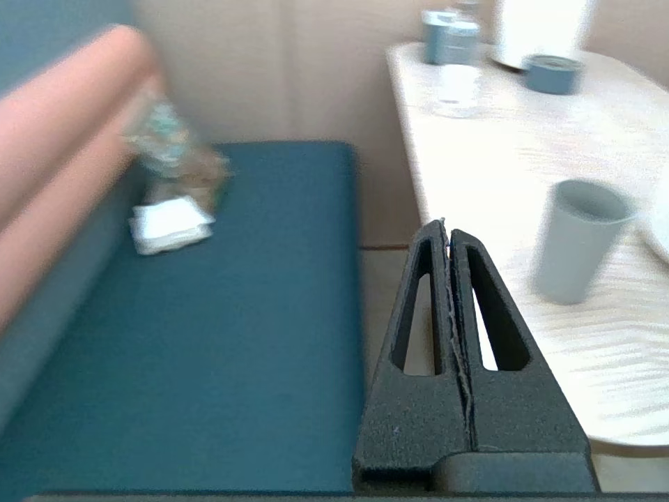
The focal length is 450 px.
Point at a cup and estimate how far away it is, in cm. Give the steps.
Pixel: (578, 241)
Opposite edges: (539, 291), (604, 183)
Span in the image = √((604 − 539)² + (291 − 183)²) = 126 px
Physical span ≈ 12.7 cm
Distance = focal length × physical span ÷ span in the image = 450 × 12.7 ÷ 126 = 45.4 cm
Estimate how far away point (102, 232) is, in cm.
100.4
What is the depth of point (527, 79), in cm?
104.7
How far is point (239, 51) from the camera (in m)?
1.359
